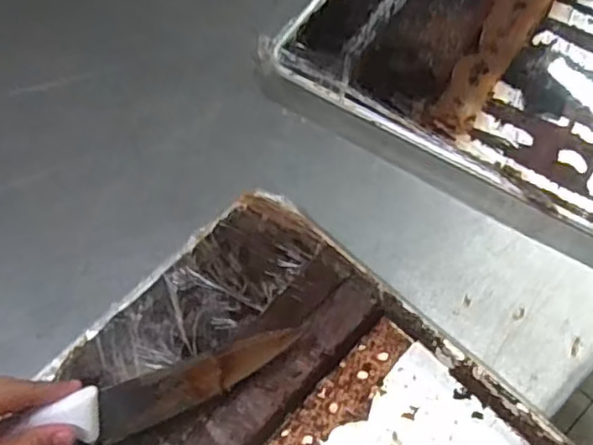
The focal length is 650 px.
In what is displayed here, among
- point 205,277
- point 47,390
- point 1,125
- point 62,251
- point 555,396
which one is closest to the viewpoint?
point 47,390

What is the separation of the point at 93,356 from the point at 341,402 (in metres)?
0.224

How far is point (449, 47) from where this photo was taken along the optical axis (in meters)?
0.712

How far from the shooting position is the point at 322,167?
0.702m

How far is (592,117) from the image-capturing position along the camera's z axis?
2.240 feet

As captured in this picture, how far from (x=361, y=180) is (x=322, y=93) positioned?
10.4 cm

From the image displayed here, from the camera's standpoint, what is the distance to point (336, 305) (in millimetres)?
591

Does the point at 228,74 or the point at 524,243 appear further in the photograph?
the point at 228,74

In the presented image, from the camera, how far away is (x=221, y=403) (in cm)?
56.7

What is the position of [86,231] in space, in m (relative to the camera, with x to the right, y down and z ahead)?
(-0.204, 0.014, 0.704)

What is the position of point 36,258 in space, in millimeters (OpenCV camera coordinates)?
(-249, 41, 695)

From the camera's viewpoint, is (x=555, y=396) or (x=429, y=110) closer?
(x=555, y=396)

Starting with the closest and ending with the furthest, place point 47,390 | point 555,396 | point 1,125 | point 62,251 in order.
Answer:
point 47,390 → point 555,396 → point 62,251 → point 1,125

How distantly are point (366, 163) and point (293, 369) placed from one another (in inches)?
9.40

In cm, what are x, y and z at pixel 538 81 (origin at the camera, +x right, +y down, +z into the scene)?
(26.8, -15.3, 71.1)

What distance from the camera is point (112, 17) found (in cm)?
83.0

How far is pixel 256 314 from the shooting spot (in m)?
0.603

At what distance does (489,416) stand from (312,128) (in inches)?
13.75

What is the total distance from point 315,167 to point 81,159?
0.243m

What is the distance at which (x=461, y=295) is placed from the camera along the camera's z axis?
61.0cm

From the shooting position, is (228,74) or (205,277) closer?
(205,277)

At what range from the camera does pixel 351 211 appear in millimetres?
680

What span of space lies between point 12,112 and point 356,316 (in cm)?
44.8
